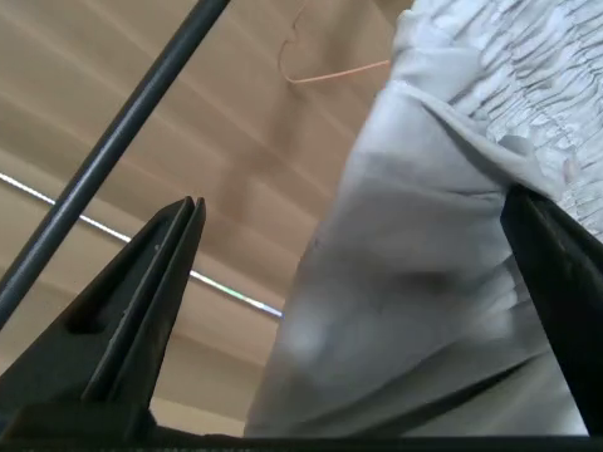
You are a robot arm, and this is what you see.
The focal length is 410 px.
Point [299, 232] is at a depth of 82.3cm.
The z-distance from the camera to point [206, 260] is 72.2cm.
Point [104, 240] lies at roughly 62.4cm from the camera.
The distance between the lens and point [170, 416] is 72.1cm.
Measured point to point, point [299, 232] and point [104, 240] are 35.3cm apart.
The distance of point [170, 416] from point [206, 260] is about 28.1cm.
